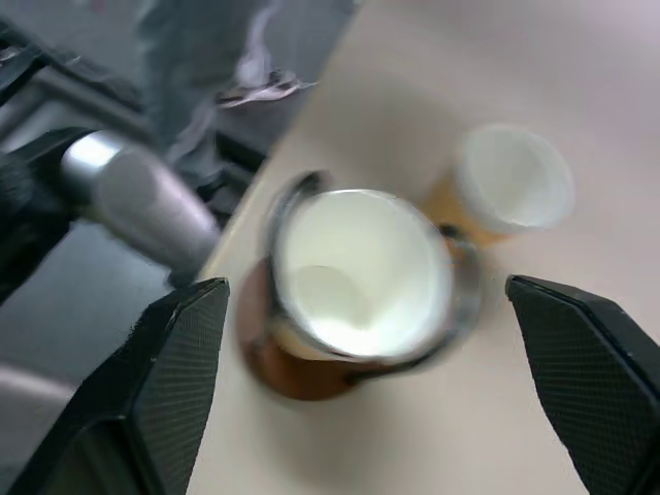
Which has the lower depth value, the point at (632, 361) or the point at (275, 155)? the point at (632, 361)
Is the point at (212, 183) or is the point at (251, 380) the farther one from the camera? the point at (212, 183)
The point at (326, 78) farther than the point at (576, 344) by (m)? 0.268 m
